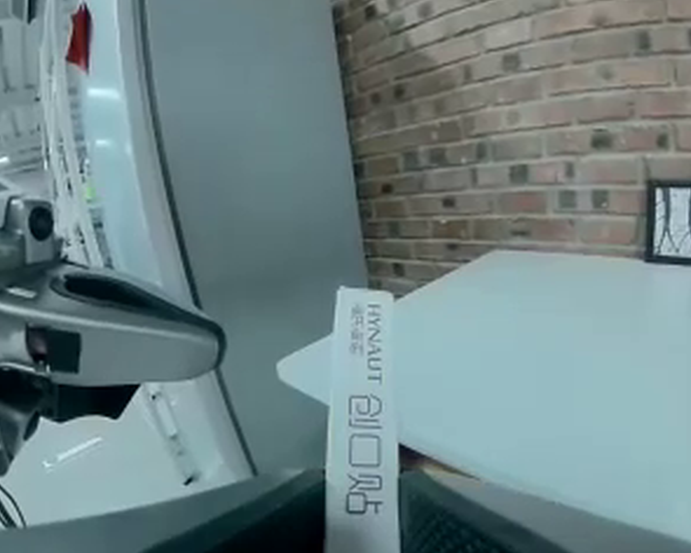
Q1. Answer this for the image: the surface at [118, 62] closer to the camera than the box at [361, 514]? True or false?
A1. false

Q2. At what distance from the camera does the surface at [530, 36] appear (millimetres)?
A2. It's 591 millimetres away.

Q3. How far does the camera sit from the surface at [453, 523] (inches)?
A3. Looks like 2.8 inches.

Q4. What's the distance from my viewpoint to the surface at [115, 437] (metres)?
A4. Maybe 1.386 metres.

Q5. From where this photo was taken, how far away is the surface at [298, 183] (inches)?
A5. It's 32.3 inches away.

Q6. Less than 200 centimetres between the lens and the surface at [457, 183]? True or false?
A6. true

